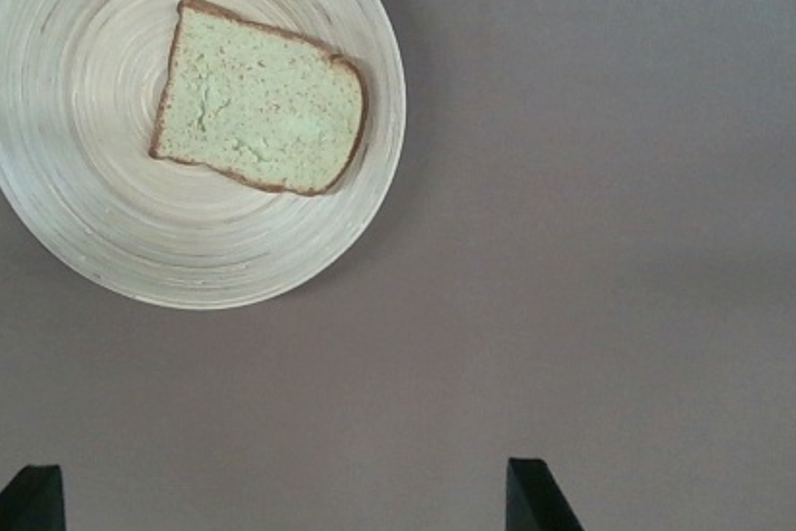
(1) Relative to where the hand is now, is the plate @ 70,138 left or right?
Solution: Left
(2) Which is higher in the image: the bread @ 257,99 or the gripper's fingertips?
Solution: The bread @ 257,99
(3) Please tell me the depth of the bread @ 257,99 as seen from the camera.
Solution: 20 inches
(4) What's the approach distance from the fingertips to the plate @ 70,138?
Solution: 15 inches
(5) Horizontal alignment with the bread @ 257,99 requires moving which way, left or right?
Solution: Left
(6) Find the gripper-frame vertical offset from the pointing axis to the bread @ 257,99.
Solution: Up by 4 inches
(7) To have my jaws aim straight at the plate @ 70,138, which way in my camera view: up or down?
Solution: Up
